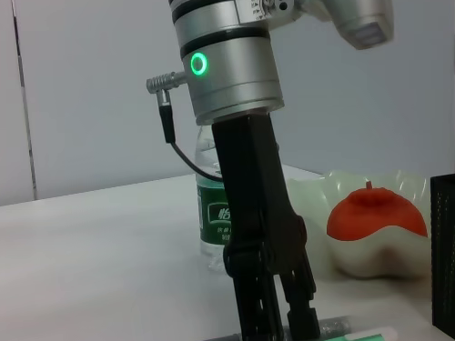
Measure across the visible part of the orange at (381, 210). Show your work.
Real size ≈ 7.6 cm
Edge pixels: (330, 213), (416, 209)
Apparent size = √((416 - 330)² + (213 - 209)²) = 86 px
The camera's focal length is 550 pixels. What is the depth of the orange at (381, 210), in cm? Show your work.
Depth = focal length · real size / apparent size = 550 · 7.6 / 86 = 48.6 cm
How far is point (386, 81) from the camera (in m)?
0.750
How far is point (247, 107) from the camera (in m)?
0.311
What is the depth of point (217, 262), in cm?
51.4
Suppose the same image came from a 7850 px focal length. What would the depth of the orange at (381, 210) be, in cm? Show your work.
Depth = focal length · real size / apparent size = 7850 · 7.6 / 86 = 693.7 cm
